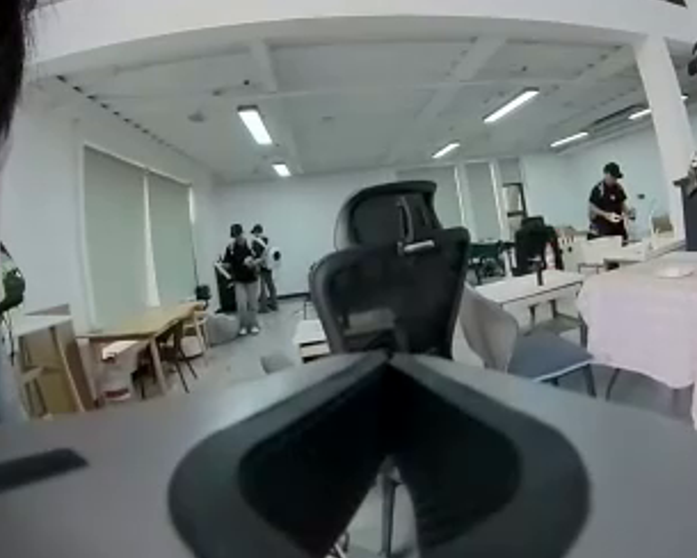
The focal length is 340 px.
Query: Which one is more in the foreground, the spot at [650, 371] or the spot at [620, 243]?
(a) the spot at [620, 243]
(b) the spot at [650, 371]
Result: (b) the spot at [650, 371]
Query: From the camera's point of view, is the spot at [337, 108] or the spot at [339, 24] farther away?
(a) the spot at [339, 24]
(b) the spot at [337, 108]
Result: (b) the spot at [337, 108]
Query: In this photo, does the spot at [469, 33] lie less than 10 ft from the point the shot was taken from?
(a) Yes
(b) No
Result: (a) Yes
Query: Depth estimate for the spot at [286, 30], please.
(a) 6.0 ft
(b) 3.8 ft
Result: (a) 6.0 ft
Query: Quick sanity check: the spot at [510, 293] more than 4 ft out from the camera?
(a) No
(b) Yes
Result: (b) Yes
